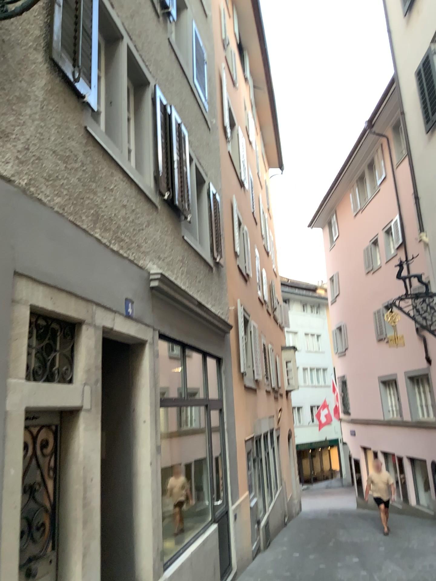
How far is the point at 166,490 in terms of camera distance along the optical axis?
14.9ft

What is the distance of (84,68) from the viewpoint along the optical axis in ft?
11.8

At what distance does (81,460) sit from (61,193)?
70.6 inches

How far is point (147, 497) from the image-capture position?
14.2 ft

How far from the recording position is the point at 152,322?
461 centimetres

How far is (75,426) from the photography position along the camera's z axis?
323 centimetres

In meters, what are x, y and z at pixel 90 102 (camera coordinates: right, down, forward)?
(-0.98, -1.42, 3.70)

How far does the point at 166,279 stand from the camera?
4922 mm

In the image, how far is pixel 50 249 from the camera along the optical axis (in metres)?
3.08

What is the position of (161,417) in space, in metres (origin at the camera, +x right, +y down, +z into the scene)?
(-0.55, 1.23, 4.62)

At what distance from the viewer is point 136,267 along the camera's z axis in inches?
172

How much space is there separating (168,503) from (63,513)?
5.49 ft

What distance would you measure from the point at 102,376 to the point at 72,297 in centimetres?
135

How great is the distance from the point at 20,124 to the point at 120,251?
1.44m

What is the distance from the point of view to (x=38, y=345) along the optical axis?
9.96ft

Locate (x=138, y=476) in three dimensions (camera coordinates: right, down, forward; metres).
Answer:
(-0.72, 1.68, 4.33)

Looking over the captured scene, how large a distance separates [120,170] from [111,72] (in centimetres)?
103
